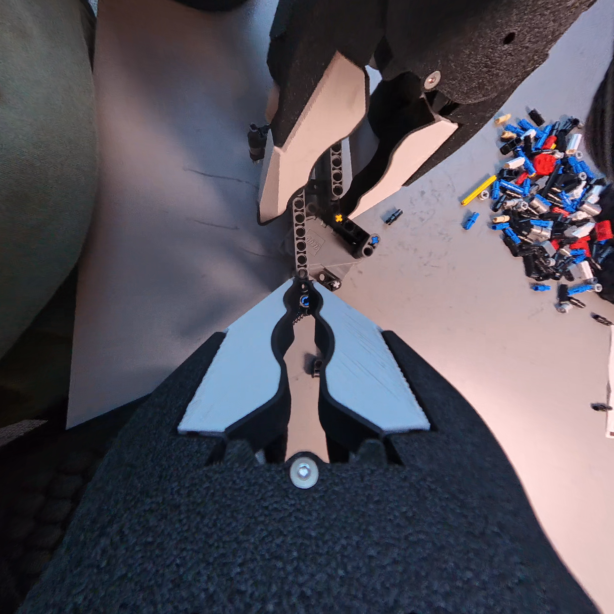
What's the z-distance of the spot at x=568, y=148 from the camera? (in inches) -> About 9.4 inches
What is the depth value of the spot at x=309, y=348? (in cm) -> About 20.4 centimetres
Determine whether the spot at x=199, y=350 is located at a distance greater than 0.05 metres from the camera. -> Yes
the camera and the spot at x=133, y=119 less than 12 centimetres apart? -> No
